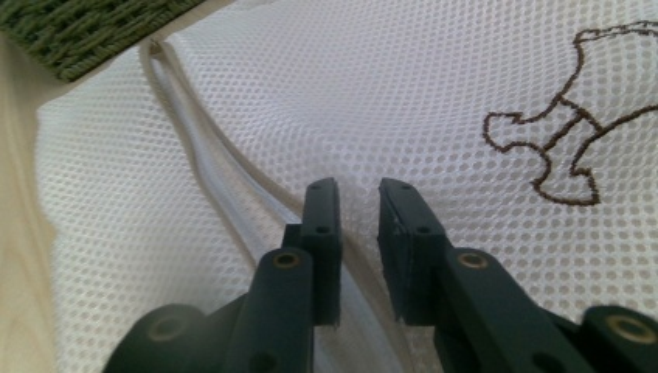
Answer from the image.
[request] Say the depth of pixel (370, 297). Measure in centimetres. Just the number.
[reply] 8.7
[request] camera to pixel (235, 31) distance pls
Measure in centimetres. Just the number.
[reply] 19.3
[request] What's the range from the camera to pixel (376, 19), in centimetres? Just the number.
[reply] 17.3
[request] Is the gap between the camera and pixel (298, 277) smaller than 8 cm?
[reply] yes
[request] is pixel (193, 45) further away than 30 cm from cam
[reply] no
